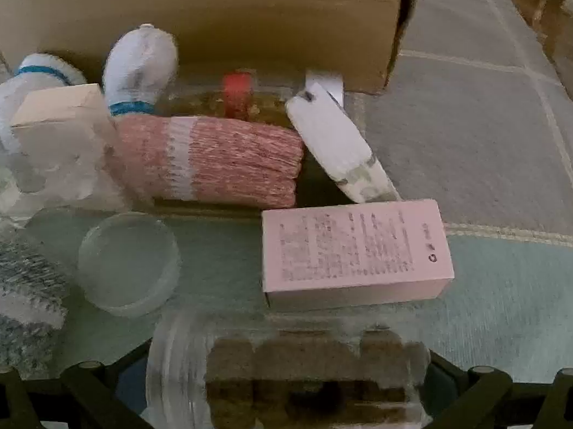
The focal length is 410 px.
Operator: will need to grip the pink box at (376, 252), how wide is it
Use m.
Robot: 0.043
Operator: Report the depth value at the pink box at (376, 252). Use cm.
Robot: 16.4
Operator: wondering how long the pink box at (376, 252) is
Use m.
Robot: 0.079
